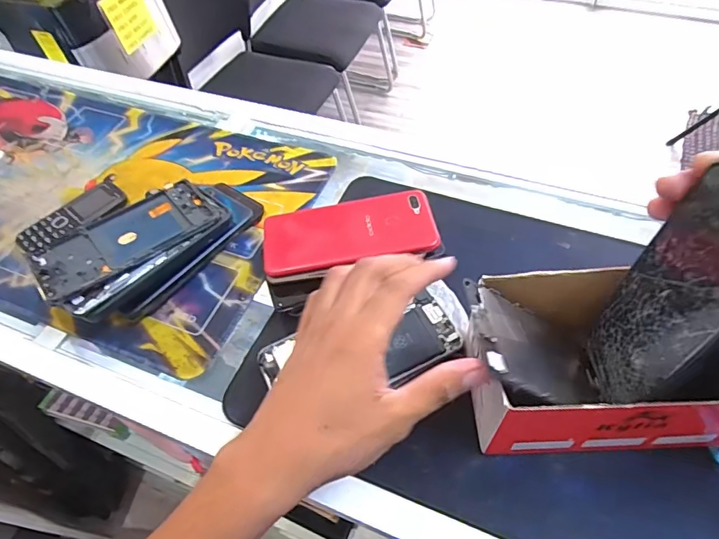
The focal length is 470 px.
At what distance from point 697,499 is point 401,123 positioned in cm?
216.4

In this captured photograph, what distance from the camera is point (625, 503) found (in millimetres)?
325

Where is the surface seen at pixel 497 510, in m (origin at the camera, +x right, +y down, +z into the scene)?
(0.097, 0.169, 0.329)

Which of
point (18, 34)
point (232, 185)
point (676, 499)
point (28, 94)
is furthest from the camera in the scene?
point (18, 34)

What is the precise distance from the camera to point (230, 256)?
0.47m

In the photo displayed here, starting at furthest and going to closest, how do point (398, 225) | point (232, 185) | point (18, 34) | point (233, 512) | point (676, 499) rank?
point (18, 34)
point (232, 185)
point (398, 225)
point (676, 499)
point (233, 512)

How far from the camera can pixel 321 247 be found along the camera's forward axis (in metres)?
0.42

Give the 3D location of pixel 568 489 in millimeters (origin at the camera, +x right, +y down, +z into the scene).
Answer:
(148, 156, 331)

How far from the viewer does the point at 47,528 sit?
106.8cm

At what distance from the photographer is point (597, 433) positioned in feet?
1.02

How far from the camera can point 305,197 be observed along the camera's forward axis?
1.692 ft

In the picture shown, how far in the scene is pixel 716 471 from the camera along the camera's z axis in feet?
1.09

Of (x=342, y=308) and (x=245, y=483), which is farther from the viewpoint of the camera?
(x=342, y=308)

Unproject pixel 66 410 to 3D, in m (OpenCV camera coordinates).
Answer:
(-0.507, 0.244, 0.821)

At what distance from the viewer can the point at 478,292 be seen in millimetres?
311

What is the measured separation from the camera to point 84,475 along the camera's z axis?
1.20 metres

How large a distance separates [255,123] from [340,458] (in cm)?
47.2

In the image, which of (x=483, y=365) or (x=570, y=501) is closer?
(x=483, y=365)

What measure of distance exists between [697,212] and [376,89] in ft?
7.59

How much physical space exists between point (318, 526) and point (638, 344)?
2.899 feet

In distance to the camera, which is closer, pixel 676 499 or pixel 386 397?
pixel 386 397

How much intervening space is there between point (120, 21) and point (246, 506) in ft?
3.85

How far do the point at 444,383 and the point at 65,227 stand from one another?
1.415 ft
